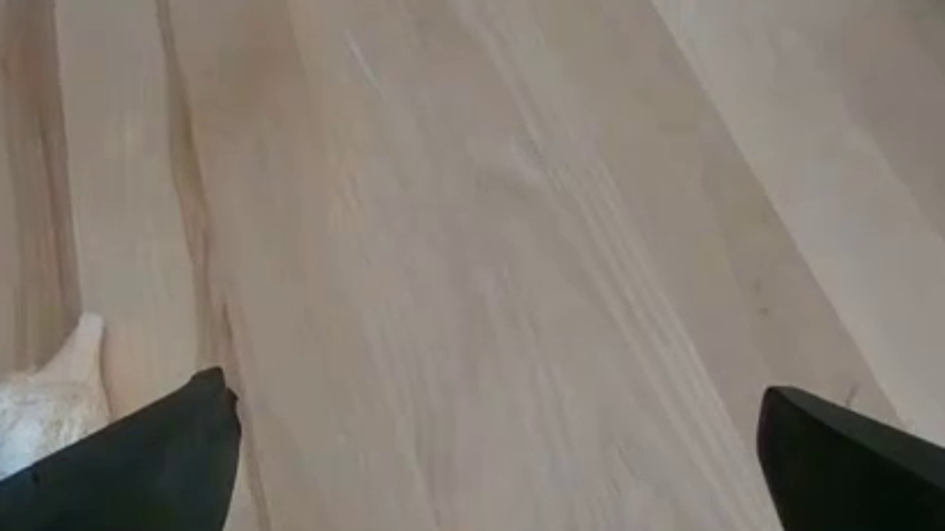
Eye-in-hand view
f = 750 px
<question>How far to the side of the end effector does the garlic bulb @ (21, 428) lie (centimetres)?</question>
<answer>Probably 12.1cm left.</answer>
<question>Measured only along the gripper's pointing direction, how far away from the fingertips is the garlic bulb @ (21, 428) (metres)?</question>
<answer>Around 0.074m forward.</answer>
